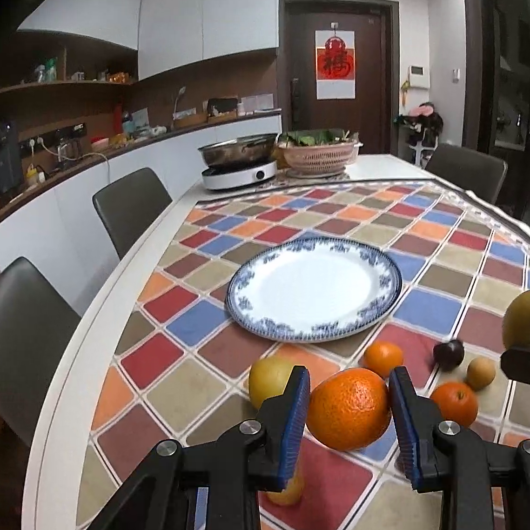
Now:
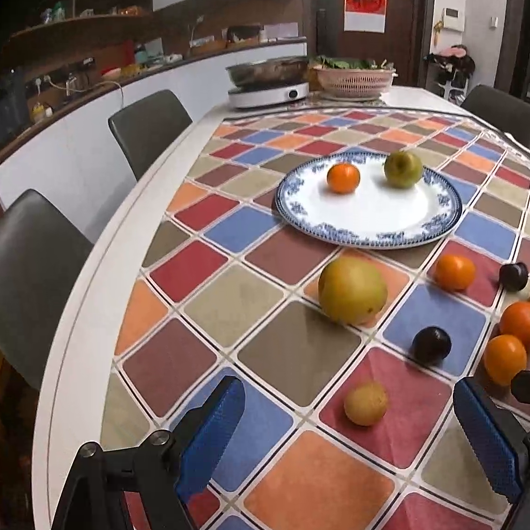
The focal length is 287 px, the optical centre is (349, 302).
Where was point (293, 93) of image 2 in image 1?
[260, 174]
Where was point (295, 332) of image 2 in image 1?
[232, 421]
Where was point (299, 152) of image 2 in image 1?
[257, 240]
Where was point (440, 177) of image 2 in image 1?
[385, 257]
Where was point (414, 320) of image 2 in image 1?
hidden
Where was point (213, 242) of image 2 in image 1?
[173, 335]
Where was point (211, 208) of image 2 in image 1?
[175, 301]
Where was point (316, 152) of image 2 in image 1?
[272, 240]
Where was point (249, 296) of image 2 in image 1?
[198, 388]
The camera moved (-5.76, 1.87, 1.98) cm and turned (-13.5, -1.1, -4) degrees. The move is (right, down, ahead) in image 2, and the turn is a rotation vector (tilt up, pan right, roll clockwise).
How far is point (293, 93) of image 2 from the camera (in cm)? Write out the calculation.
In image 1: (260, 174)
Lens distortion: too large to triangulate
Estimated depth ≈ 62.1 cm
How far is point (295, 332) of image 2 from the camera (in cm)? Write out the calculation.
In image 1: (232, 421)
Lens distortion: too large to triangulate
Estimated depth ≈ 21.0 cm
